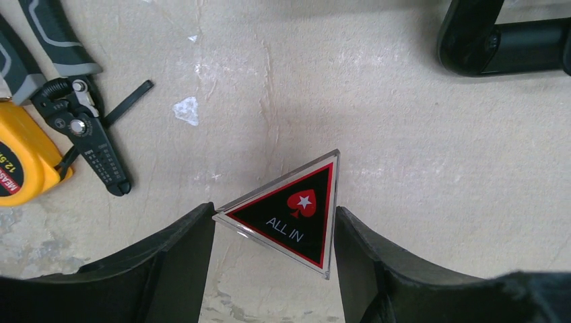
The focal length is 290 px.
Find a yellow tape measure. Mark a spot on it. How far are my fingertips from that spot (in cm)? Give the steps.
Where the fingertips would meet: at (274, 211), depth ≈ 14.8 cm
Yellow tape measure: at (30, 156), depth ≈ 17.2 cm
Ahead = object depth - fingertip depth = 17.2 - 14.8 = 2.4 cm
Right of the fingertips ≈ -14.7 cm
Down from the fingertips ≈ -2.8 cm
Total distance = sqrt(ahead^2 + right^2 + down^2) = sqrt(2.4^2 + (-14.7)^2 + (-2.8)^2) = 15.2 cm
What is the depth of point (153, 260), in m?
0.078
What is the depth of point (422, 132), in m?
0.175
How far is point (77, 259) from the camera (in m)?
0.220
